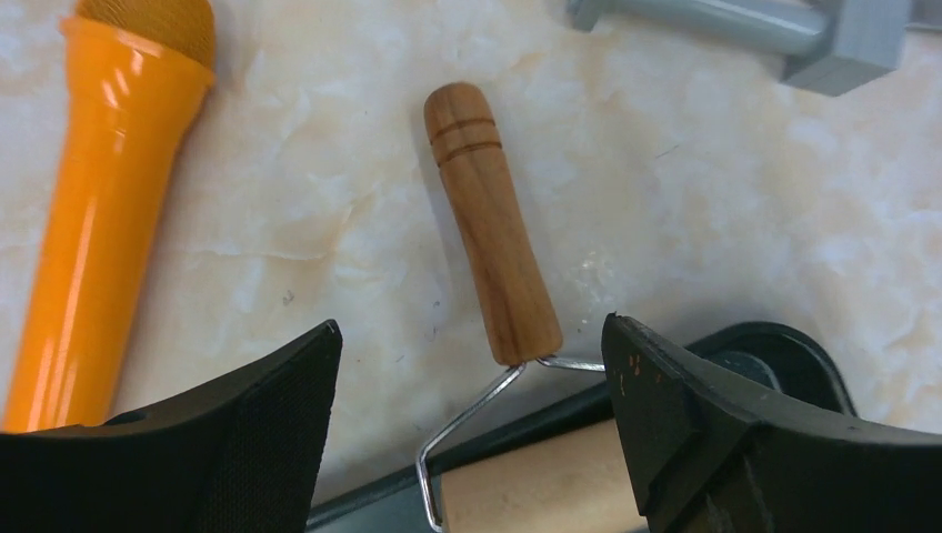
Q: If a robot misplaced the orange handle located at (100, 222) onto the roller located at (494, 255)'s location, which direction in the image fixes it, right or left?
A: Left.
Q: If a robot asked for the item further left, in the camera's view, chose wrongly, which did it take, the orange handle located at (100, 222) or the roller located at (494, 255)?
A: The roller.
